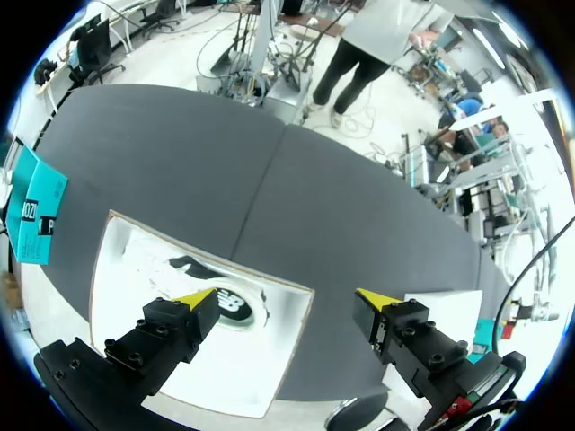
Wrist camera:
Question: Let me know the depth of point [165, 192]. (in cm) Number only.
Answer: 34.3

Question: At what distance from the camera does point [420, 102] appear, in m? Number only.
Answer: 2.155

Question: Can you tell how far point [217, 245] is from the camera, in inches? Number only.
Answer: 13.9

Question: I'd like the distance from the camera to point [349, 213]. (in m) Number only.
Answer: 0.441

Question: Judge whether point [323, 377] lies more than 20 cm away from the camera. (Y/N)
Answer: Y

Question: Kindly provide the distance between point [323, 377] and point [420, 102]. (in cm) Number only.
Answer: 369.7

